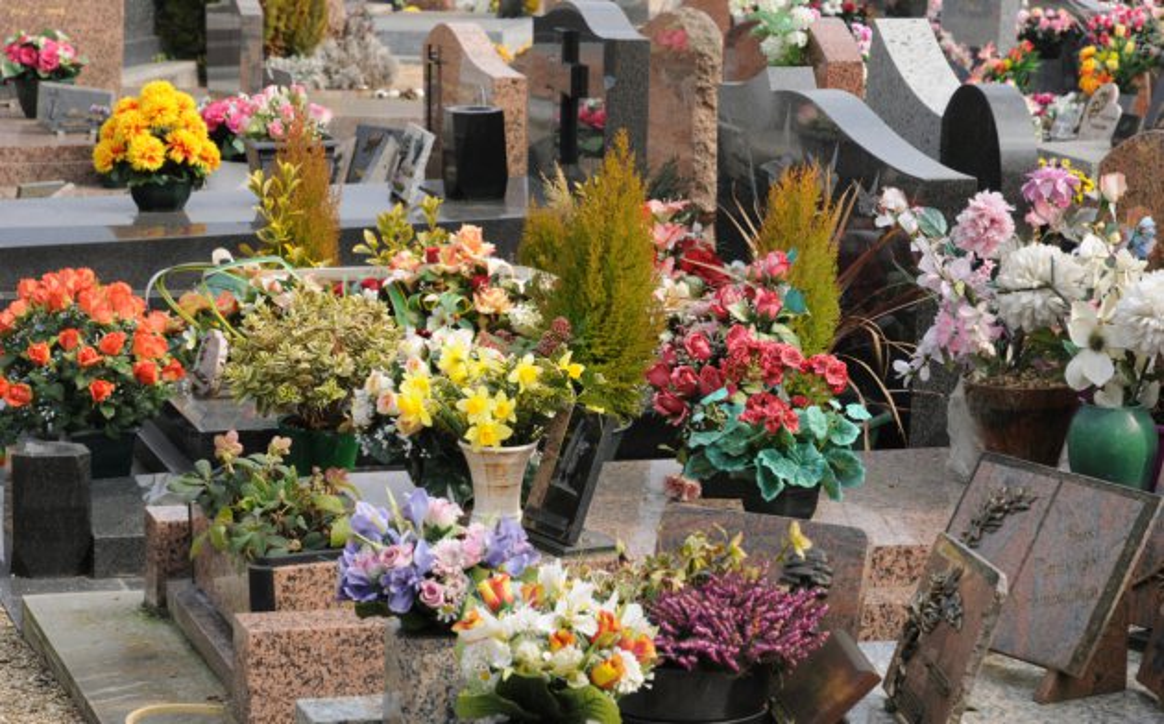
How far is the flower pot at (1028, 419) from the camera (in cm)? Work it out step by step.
Edges: (966, 400), (1078, 400)
Real span ≈ 32.6 cm
Span in the image = 1078 - 966 = 112 px
Focal length ≈ 2140 px
Depth = focal length · real span / span in the image = 2140 · 32.6 / 112 = 622.9 cm
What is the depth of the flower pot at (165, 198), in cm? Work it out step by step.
Edges: (129, 193), (193, 190)
Real span ≈ 31.8 cm
Span in the image = √((193 - 129)² + (193 - 190)²) = 64 px
Depth = focal length · real span / span in the image = 2140 · 31.8 / 64 = 1063.3 cm
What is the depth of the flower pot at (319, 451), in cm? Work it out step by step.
Edges: (278, 433), (359, 445)
Real span ≈ 24.0 cm
Span in the image = √((359 - 278)² + (445 - 433)²) = 82 px
Depth = focal length · real span / span in the image = 2140 · 24.0 / 82 = 626.3 cm
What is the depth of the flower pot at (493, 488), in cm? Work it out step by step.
Edges: (492, 447), (492, 525)
Real span ≈ 19.0 cm
Span in the image = 525 - 447 = 78 px
Depth = focal length · real span / span in the image = 2140 · 19.0 / 78 = 521.3 cm
